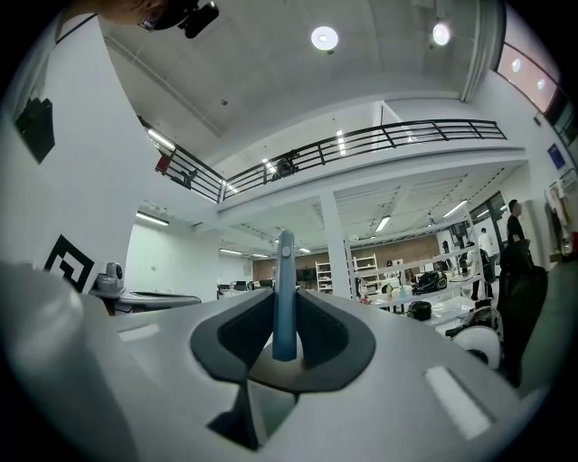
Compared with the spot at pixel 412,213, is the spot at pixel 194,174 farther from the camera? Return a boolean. False
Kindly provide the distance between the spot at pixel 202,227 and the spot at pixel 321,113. 4.15 m.
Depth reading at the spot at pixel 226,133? 3.42 m.
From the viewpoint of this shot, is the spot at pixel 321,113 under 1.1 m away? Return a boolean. False
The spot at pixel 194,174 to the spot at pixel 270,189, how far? 2.26 m.
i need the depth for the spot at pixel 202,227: 3.20 m.
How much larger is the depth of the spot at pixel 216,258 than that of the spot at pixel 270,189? 1.77 m.
